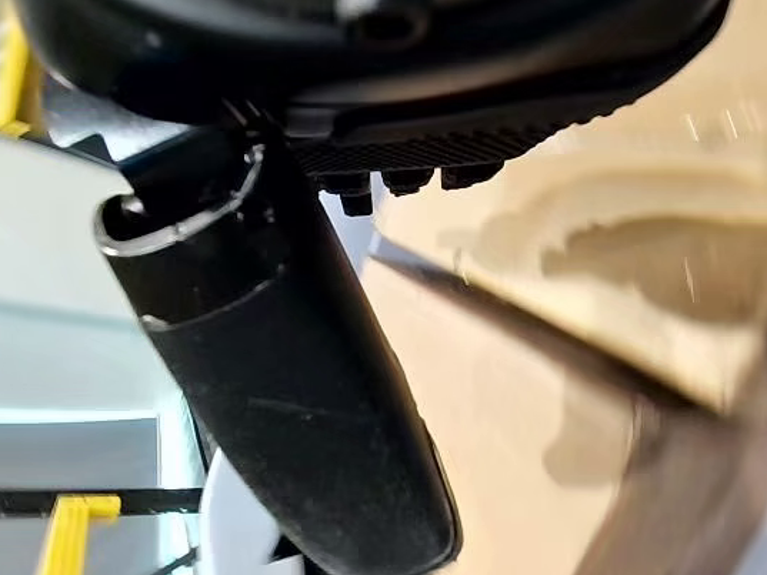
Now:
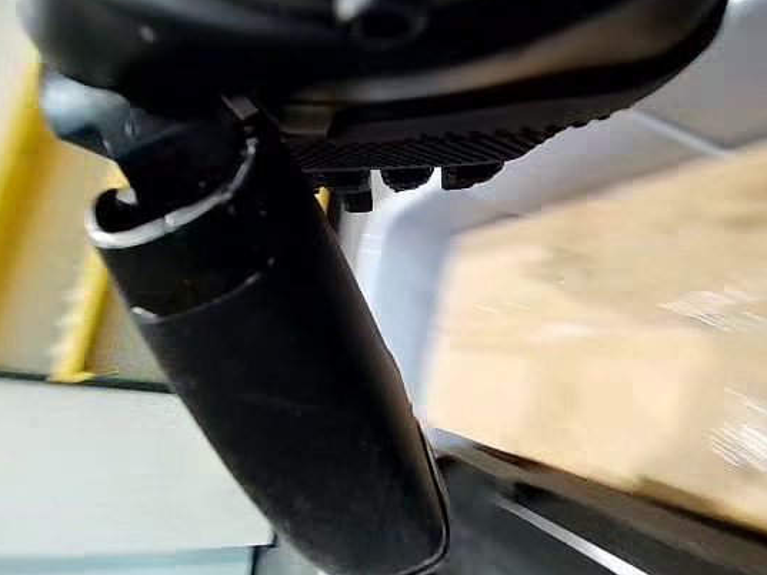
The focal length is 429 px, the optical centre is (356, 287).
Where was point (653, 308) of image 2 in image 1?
[663, 124]
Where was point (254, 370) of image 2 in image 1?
on the gripper
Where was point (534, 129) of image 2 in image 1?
on the gripper
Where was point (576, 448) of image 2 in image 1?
[519, 264]
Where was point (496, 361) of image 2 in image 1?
hidden
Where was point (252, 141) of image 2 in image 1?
on the gripper
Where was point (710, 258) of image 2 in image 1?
[756, 70]
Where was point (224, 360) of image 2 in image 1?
on the gripper
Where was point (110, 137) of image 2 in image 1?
on the gripper
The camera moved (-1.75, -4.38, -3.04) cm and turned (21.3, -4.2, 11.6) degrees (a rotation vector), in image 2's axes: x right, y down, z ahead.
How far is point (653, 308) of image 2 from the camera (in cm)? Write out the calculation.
Same point in image 1: (663, 124)
Lens distortion: small
Without the rotation = (663, 124) rotated by (-21.3, 4.2, -11.6) degrees = (659, 228)
Disparity in y = 228 - 308 = -80 px
Pixels from centre = 228 - 287 = -59 px
Depth = (focal length * move down - pixels from centre * move ahead) / disparity = (429 * (-4.38) - (-59) * (-3.04)) / (-80) = (-1879.02 - 179.36) / (-80) = -2058.38 / (-80) = 25.7 cm
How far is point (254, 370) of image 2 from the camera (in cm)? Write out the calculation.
Same point in image 1: it moves with the camera, so can't triangulate
Depth: about 6.2 cm
